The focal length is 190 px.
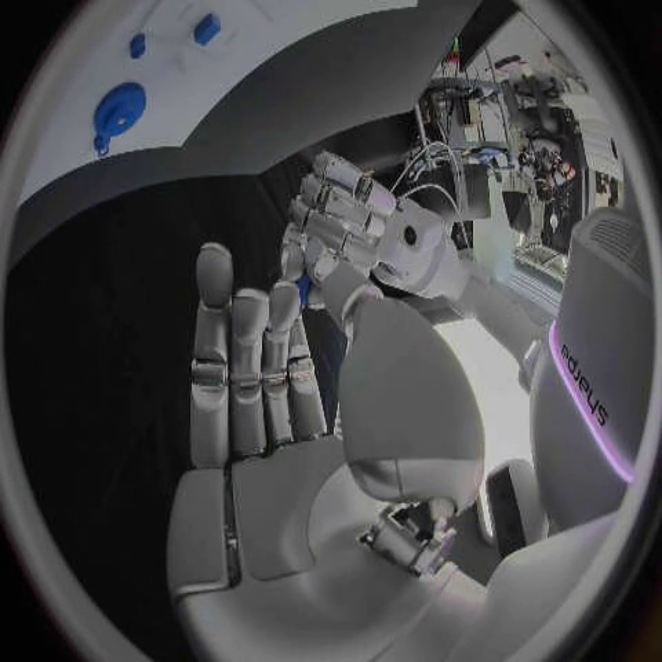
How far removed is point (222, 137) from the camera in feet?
0.852
